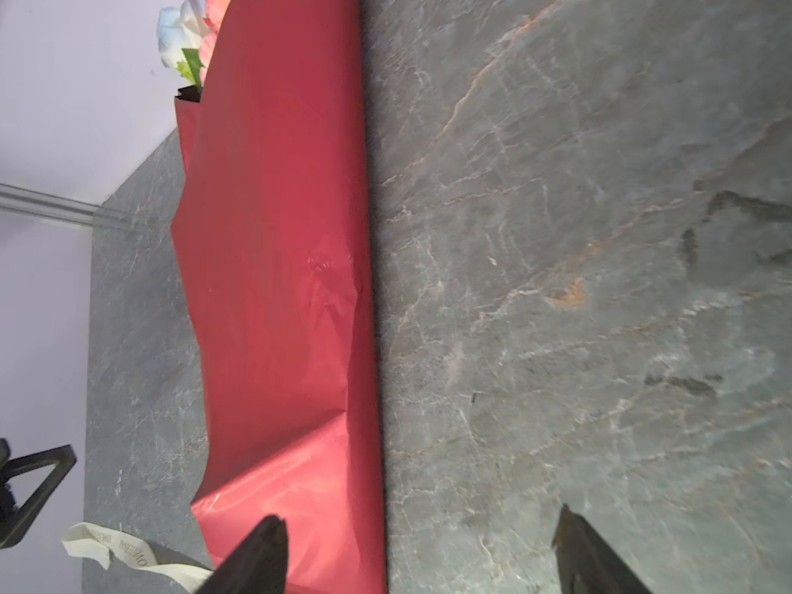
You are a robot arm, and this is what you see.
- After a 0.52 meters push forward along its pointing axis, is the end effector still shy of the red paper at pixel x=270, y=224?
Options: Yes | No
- No
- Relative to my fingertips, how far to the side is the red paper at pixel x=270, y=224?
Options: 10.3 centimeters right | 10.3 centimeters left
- 10.3 centimeters left
